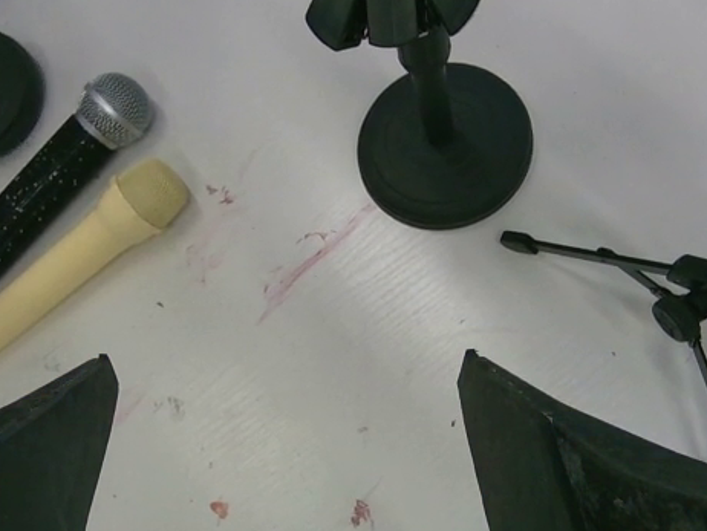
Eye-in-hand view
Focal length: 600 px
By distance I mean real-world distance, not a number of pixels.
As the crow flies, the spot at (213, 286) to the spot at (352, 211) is 0.110 m.
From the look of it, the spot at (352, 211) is 0.405 m from the camera.
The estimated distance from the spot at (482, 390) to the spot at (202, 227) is 0.330 m.
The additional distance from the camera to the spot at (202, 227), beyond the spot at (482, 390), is 0.295 m.
